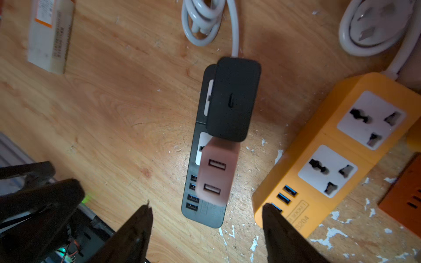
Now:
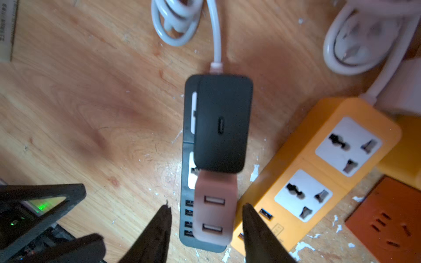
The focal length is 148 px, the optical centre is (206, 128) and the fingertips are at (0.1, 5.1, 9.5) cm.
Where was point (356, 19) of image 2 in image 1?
[368, 3]
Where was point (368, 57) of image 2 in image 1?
[384, 36]
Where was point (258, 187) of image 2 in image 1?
[280, 168]
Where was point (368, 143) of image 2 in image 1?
[392, 116]
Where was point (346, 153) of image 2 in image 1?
[368, 126]
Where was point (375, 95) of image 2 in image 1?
[395, 70]
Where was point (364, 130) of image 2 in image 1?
[386, 103]
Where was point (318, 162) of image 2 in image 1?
[341, 137]
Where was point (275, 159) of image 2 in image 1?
[296, 141]
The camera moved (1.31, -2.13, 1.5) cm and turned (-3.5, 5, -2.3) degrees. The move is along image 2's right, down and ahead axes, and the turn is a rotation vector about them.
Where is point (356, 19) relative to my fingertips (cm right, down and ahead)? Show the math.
Same point in image 1: (368, 3)
Lens distortion: small, but non-square pixels can throw off triangulation
Depth by eye ≈ 10.8 cm
Right of the camera ≈ 11.1 cm
Down from the camera ≈ -7.5 cm
Offset = (right, down, depth) − fingertips = (11.1, -7.5, 10.8) − (0.1, 5.1, 9.5) = (11.0, -12.6, 1.3) cm
Is that point where the fingertips would close? no
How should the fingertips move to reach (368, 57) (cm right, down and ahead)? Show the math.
Same point in image 1: (384, 36)
Lens distortion: small, but non-square pixels can throw off triangulation
Depth by eye ≈ 11.3 cm
Right of the camera ≈ 12.5 cm
Down from the camera ≈ -5.1 cm
Offset = (right, down, depth) − fingertips = (12.5, -5.1, 11.3) − (0.1, 5.1, 9.5) = (12.4, -10.2, 1.8) cm
Is that point where the fingertips would close? no
